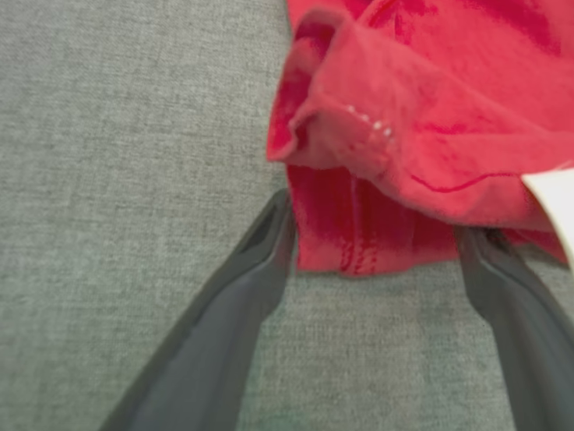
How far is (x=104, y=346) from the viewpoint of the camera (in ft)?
0.325

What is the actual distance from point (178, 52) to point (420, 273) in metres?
0.108

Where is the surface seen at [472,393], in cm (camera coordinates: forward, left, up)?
(10.4, -5.2, -5.1)

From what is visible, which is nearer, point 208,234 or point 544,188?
point 544,188

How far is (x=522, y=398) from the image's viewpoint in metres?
0.060

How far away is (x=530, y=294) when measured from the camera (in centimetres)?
6.5

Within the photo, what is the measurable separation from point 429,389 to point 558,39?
0.525ft

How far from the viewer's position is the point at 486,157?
0.080 metres

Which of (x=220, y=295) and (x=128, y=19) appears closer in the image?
(x=220, y=295)

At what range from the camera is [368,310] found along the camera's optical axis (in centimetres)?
10.8

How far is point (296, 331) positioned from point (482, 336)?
5.6cm

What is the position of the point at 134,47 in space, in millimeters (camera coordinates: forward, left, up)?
(130, 50, 56)

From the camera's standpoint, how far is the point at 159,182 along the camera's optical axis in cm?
11.4

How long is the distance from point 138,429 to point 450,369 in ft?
0.269

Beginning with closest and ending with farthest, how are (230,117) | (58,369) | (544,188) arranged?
(544,188) < (58,369) < (230,117)

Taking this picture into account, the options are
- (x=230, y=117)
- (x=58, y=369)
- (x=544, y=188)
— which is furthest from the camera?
(x=230, y=117)

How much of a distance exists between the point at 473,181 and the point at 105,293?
91mm

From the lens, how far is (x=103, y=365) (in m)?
0.098

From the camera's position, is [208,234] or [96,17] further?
[96,17]

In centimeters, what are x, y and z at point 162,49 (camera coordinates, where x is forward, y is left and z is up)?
(13.1, 4.1, 5.6)

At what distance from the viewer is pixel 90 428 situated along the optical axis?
0.308 feet

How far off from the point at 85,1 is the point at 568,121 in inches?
7.49

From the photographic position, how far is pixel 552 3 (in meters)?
0.144
